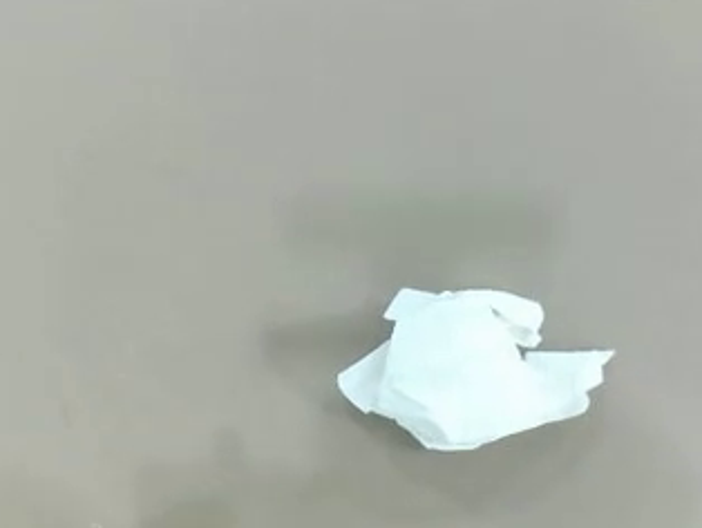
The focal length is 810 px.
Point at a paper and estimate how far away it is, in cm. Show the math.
Location: (452, 376)
Edges: (430, 449), (517, 295)
Apparent span = sqrt((517 - 430)^2 + (449 - 295)^2) = 177 px
True span ≈ 4.9 cm
Depth = focal length * true span / apparent span = 810 * 4.9 / 177 = 22.4 cm
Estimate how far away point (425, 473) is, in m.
0.240
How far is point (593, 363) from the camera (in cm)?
23.4
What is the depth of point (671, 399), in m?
0.240
